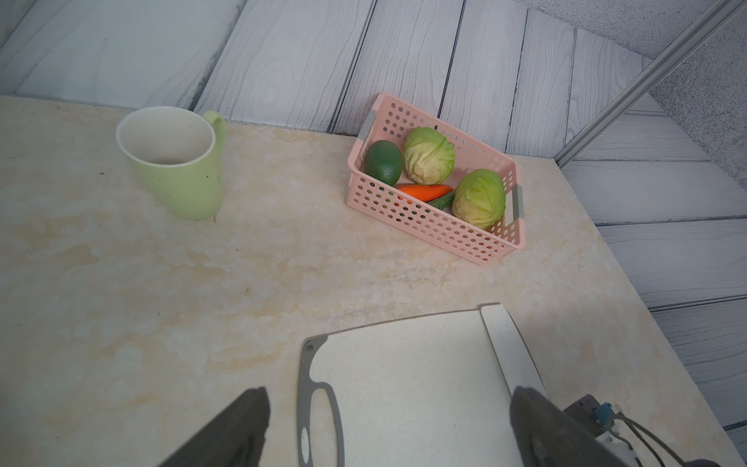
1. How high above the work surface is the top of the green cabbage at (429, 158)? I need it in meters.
0.08
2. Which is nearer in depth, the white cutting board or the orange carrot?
white cutting board
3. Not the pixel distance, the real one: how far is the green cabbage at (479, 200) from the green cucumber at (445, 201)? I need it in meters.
0.07
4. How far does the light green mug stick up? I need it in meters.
0.10
